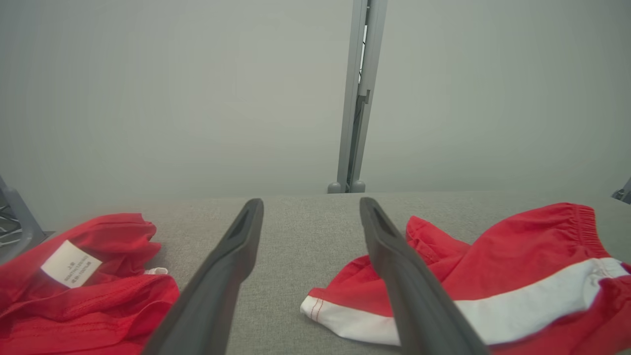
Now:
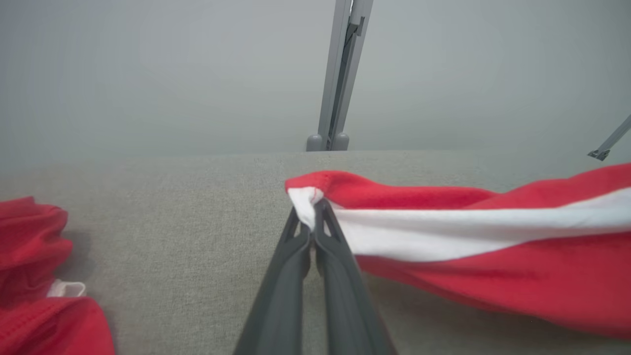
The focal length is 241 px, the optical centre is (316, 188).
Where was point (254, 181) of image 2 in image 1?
[280, 213]
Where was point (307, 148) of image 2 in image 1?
[328, 192]
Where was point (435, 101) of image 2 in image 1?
[440, 151]
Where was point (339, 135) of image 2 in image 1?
[356, 182]
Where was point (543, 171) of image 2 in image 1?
[537, 205]
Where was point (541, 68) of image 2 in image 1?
[538, 116]
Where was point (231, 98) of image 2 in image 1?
[265, 154]
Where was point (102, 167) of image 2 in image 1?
[172, 204]
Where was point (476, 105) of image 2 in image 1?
[481, 152]
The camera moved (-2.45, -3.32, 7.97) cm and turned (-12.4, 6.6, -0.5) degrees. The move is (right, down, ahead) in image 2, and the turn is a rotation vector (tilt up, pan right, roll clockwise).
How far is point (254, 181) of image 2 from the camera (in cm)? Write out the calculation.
Same point in image 1: (280, 213)
Lens distortion: small
Corrected for the turn = (280, 213) rotated by (12.4, -6.6, 0.5) degrees = (251, 160)
Disparity in y = 160 - 181 = -21 px
Pixels from centre = 160 - 188 = -28 px
Depth = (focal length * move down - pixels from centre * move ahead) / disparity = (241 * (-3.32) - (-28) * 7.97) / (-21) = (-800.12 - (-223.16)) / (-21) = -576.96 / (-21) = 27.5 cm
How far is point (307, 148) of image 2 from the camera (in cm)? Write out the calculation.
Same point in image 1: (328, 192)
Lens distortion: small
Corrected for the turn = (328, 192) rotated by (12.4, -6.6, 0.5) degrees = (300, 139)
Disparity in y = 139 - 148 = -9 px, too small to triangulate
Estimated depth ≈ 64.3 cm
